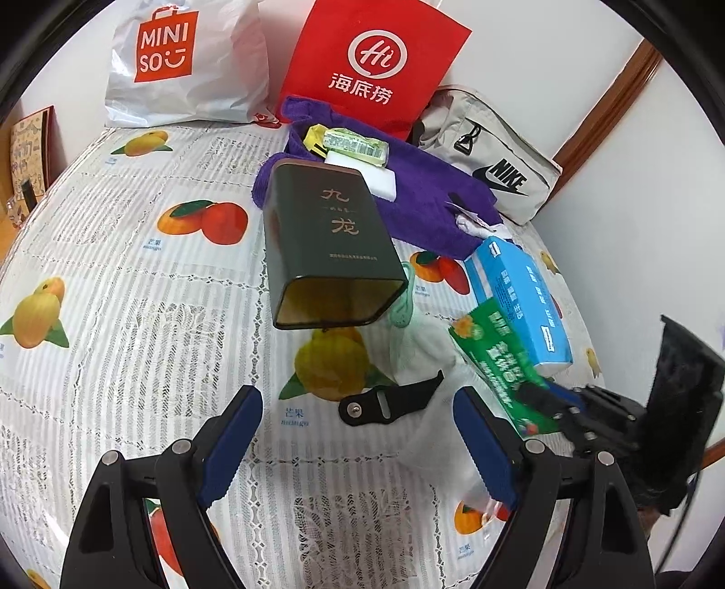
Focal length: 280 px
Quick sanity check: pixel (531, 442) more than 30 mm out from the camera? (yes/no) yes
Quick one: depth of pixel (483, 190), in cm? 42.1 cm
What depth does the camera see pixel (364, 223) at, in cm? 18.1 cm
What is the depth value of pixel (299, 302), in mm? 163 mm
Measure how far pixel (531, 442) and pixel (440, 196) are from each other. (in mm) 399 mm
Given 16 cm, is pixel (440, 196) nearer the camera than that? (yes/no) no
